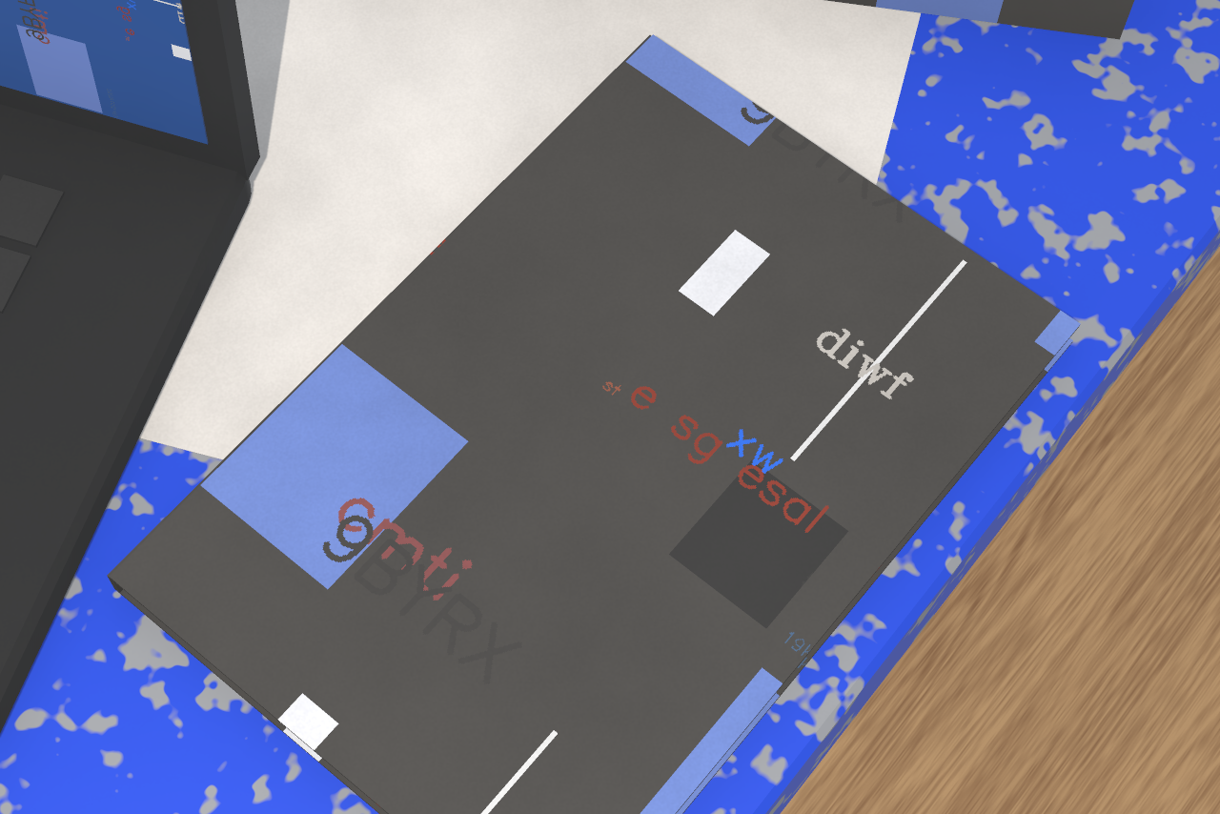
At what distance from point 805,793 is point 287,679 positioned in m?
0.76

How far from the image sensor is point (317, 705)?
45.4 centimetres

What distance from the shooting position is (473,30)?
54.5cm

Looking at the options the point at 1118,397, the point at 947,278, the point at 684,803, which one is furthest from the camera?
the point at 1118,397

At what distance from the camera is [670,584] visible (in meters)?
0.47

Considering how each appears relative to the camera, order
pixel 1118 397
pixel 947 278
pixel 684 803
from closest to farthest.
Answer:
1. pixel 684 803
2. pixel 947 278
3. pixel 1118 397

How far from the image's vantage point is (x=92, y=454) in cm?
47.7

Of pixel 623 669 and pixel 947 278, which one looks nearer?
pixel 623 669

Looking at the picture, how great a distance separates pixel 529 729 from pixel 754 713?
1.94 inches

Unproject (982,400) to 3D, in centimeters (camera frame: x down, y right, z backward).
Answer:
(-0.1, 8.7, -48.8)

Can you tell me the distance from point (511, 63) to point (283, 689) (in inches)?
7.07

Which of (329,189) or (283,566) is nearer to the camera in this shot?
(283,566)

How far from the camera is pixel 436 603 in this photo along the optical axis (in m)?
0.47

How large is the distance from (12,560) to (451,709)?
105mm

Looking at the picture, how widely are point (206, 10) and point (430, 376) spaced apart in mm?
98

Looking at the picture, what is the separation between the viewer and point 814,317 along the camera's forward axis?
0.50 meters

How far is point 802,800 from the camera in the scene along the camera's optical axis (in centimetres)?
117.3

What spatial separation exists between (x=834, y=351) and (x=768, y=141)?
61 millimetres

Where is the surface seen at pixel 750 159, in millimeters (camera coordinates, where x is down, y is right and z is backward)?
(-61, 35, -517)

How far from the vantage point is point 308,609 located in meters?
0.46

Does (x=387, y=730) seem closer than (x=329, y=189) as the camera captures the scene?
Yes

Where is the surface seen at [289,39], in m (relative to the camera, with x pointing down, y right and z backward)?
(-0.096, -0.084, -0.543)

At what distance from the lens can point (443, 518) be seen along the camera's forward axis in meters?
0.47
